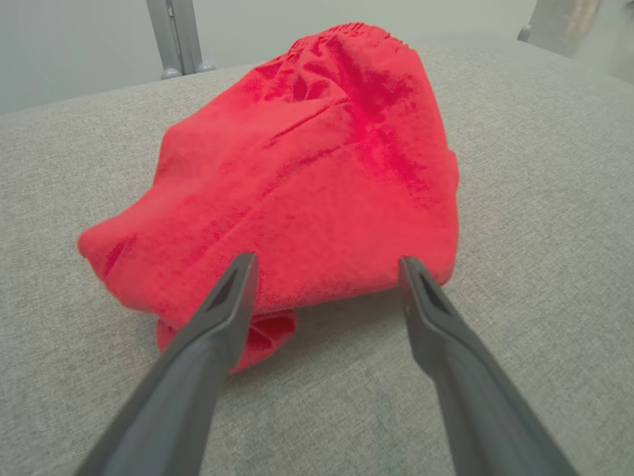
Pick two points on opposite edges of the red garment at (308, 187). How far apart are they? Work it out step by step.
True size ≈ 16.6 cm
Endpoints: (99, 277), (443, 130)
Size in the image = √((443 − 99)² + (277 − 130)²) = 374 px
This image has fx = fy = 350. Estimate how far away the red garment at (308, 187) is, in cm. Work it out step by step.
Depth = focal length × true size ÷ size in the image = 350 × 16.6 ÷ 374 = 15.5 cm
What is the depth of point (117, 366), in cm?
14.6
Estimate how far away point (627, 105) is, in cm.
37.5
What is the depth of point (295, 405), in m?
0.144
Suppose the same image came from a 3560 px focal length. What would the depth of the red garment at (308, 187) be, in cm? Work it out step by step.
Depth = focal length × true size ÷ size in the image = 3560 × 16.6 ÷ 374 = 158.0 cm
